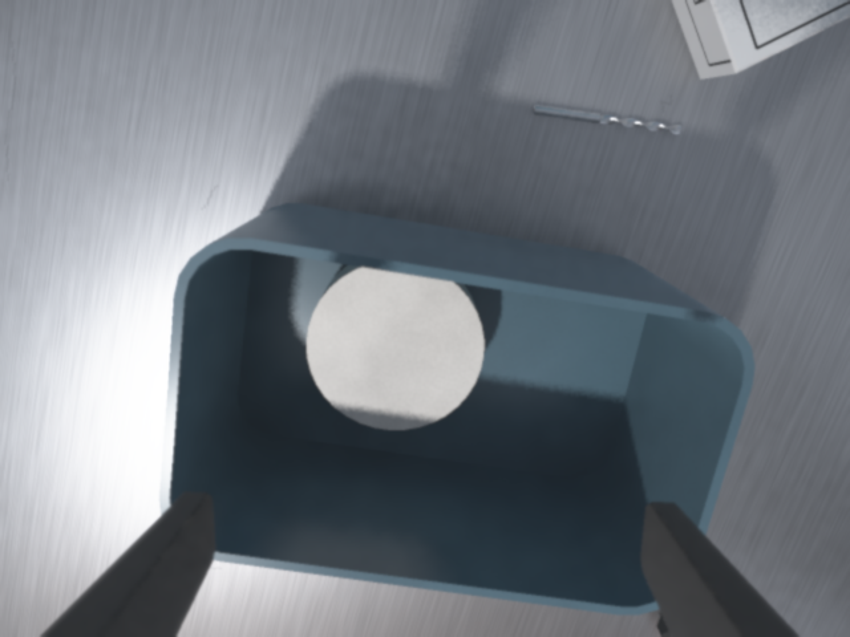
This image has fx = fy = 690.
Is the bin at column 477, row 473 leftward or rightward of the gripper?
right

For the next grasp on the drill bit, shift left or shift right?
right

Estimate the sideways and vertical offset of the cap from the gripper's line of sight. Measure in millimetres.
12 to the left; 3 up

How far is the fingertip position from the surface at column 168, row 36 (millimetres)?
183

Say the move that gets the fingers lined up with the surface at column 11, row 113. Measure in millimetres.
140 to the left; 78 up

How far sideways must you move the gripper to be aligned with the surface at column 812, row 576 (millimetres)?
156 to the right

gripper pushed 300 mm where it points... still short of the bin? Reply YES or NO.
NO

